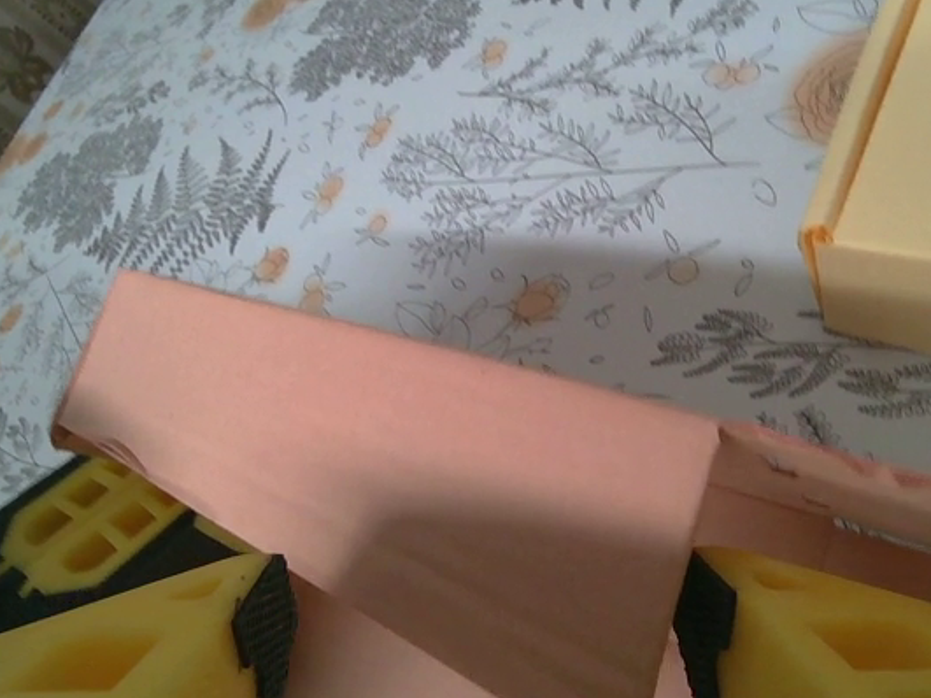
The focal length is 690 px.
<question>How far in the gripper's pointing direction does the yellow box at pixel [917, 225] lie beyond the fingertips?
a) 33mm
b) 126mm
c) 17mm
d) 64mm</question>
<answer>d) 64mm</answer>
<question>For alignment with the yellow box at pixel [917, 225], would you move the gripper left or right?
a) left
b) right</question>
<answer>b) right</answer>
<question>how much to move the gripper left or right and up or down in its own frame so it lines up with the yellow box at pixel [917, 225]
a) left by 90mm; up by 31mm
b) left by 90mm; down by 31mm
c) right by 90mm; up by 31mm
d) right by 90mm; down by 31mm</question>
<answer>c) right by 90mm; up by 31mm</answer>
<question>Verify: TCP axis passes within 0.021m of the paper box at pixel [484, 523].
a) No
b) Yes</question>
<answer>b) Yes</answer>
